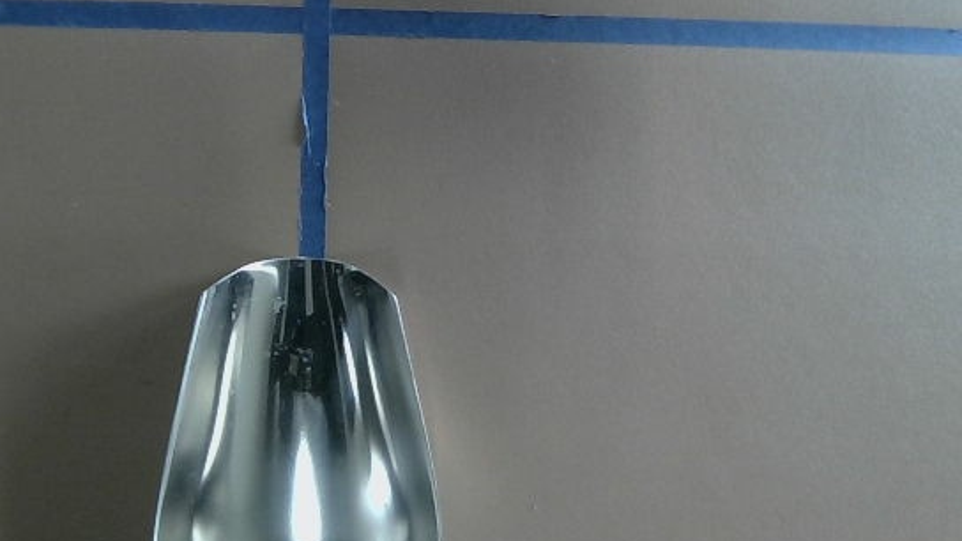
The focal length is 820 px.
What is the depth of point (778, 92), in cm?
31.7
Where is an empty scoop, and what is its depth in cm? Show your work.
Position in the image: (299, 472)
Endpoints: (165, 460), (435, 495)
Apparent span = sqrt((435 - 165)^2 + (495 - 460)^2) = 272 px
Physical span: about 9.6 cm
Depth = focal length * physical span / apparent span = 820 * 9.6 / 272 = 28.9 cm
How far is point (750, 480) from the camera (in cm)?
32.6
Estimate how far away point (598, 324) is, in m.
0.320
